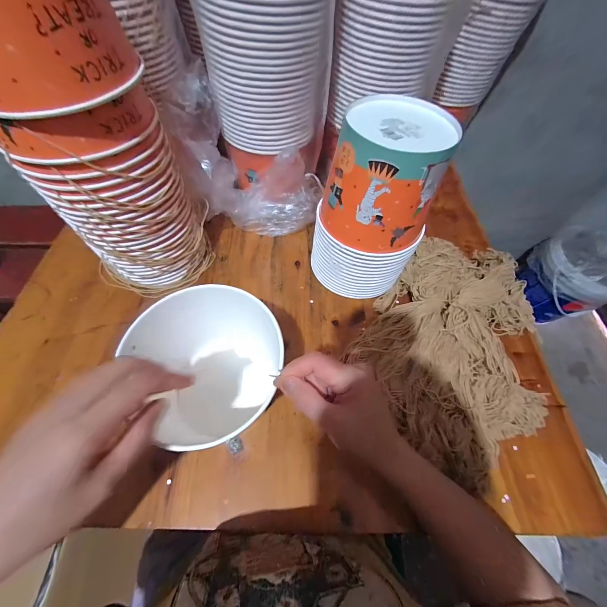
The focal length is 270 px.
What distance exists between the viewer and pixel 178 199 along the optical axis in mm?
386

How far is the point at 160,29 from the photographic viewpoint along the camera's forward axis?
374 mm

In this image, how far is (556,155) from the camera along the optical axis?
95.3cm

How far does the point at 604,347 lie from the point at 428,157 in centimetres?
160.6

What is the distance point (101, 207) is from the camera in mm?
322

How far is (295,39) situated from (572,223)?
3.691 feet

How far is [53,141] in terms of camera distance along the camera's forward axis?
256 millimetres

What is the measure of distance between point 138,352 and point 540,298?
4.792 feet

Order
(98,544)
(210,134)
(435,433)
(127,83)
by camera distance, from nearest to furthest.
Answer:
(127,83)
(435,433)
(210,134)
(98,544)

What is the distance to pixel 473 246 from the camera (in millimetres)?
544

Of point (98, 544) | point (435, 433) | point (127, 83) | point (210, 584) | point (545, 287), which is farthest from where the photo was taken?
point (545, 287)

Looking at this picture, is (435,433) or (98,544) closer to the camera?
(435,433)

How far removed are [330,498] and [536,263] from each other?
4.223 ft

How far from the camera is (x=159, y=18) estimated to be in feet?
1.217

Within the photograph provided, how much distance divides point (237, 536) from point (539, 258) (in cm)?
138.1

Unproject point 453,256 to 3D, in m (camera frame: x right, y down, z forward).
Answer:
(0.267, -0.084, 0.474)

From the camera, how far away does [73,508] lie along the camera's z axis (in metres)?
0.156

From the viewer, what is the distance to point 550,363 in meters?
1.174

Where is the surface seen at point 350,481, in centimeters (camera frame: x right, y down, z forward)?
(5.9, 22.0, 33.0)

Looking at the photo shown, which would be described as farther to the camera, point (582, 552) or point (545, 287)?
point (545, 287)

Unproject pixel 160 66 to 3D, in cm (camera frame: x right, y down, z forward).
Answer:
(-21.2, -35.3, 39.5)

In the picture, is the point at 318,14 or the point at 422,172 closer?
the point at 422,172

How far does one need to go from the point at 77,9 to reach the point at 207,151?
204mm
